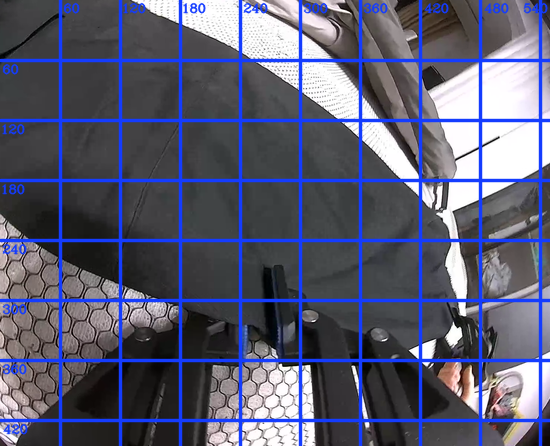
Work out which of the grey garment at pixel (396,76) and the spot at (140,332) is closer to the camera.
The spot at (140,332).

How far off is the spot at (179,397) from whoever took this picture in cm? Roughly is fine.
About 4cm.

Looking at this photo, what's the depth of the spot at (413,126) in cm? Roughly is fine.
About 47cm.

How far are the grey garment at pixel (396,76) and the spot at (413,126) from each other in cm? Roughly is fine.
About 14cm.

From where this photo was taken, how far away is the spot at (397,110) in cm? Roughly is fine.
About 48cm.

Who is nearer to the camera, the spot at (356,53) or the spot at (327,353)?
The spot at (327,353).

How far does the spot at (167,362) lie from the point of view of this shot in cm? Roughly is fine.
About 6cm.

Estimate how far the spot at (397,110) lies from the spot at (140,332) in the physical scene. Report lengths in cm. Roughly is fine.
About 65cm.

